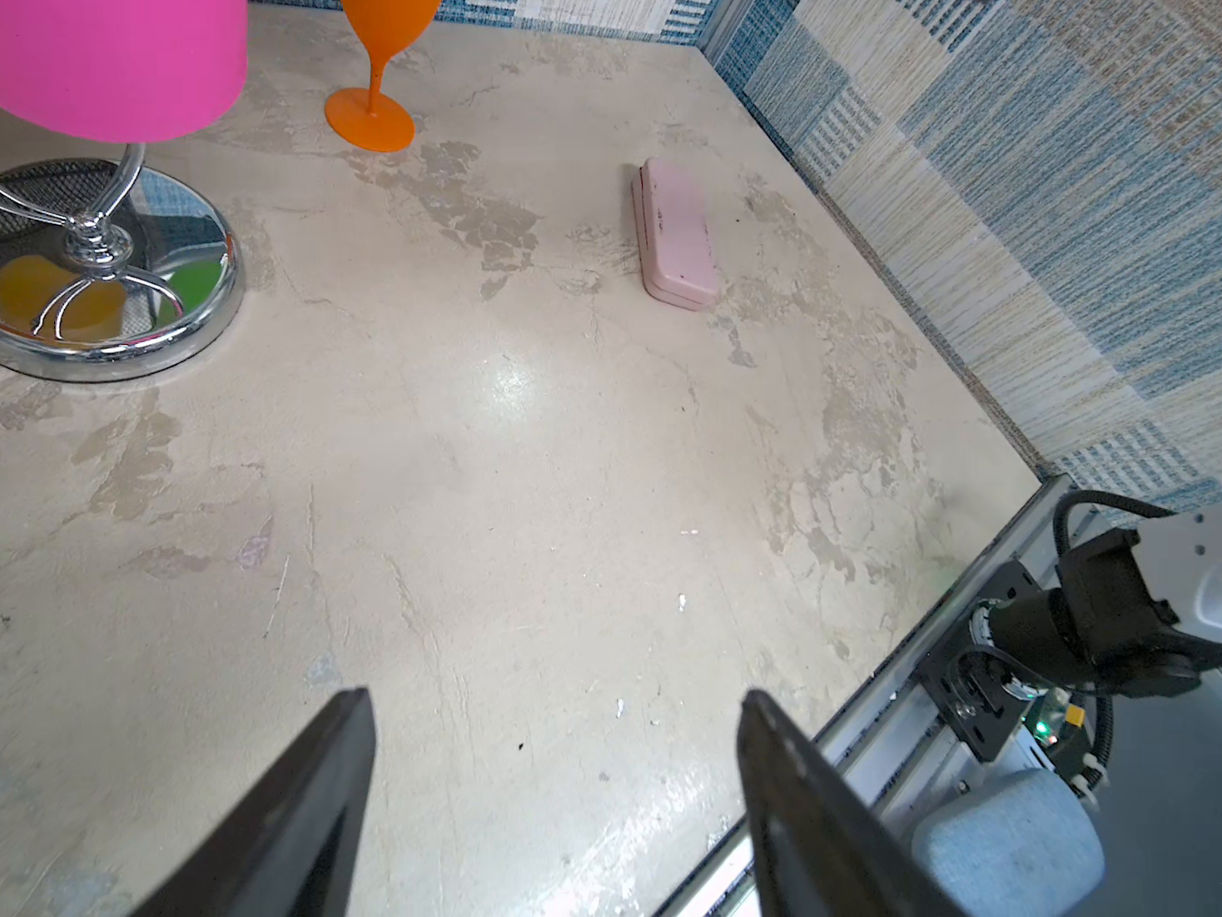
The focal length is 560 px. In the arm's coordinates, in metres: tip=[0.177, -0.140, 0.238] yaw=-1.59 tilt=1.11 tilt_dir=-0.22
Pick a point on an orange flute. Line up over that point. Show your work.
Orange flute: pixel (388, 13)
Where the gripper would land: (387, 782)
Gap right in the image: about -0.081 m
Gap up in the image: about 0.412 m
Image right, in the arm's axes = (cos(yaw), sin(yaw)) = (cos(-1.59), sin(-1.59)) = (-0.019, -1.000)
Image up, in the arm's axes = (-sin(yaw), cos(yaw)) = (1.000, -0.019)
Move = gap right * image right + gap up * image up = -0.081 * (-0.019, -1.000) + 0.412 * (1.000, -0.019) = (0.414, 0.073) m
Target = tip + move = (0.177, -0.140) + (0.414, 0.073) = (0.591, -0.067) m
Distance to move = sqrt(0.414^2 + 0.073^2) = 0.420 m
Lined up before the move (within 0.02 m)? 0.420 >= 0.02, so no
